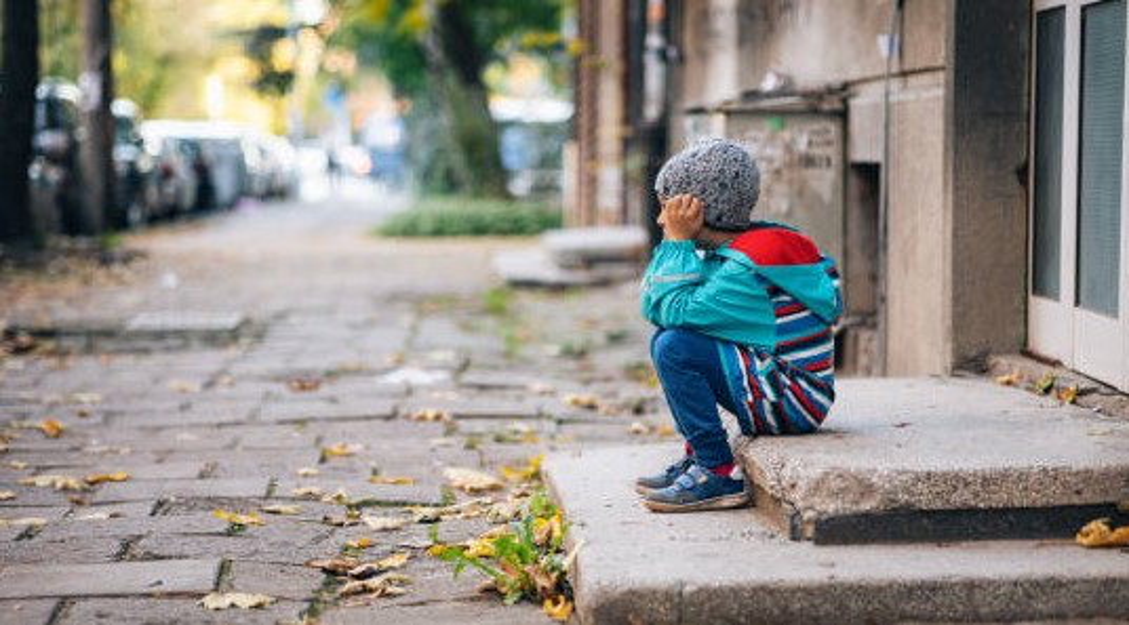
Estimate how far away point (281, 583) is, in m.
4.594
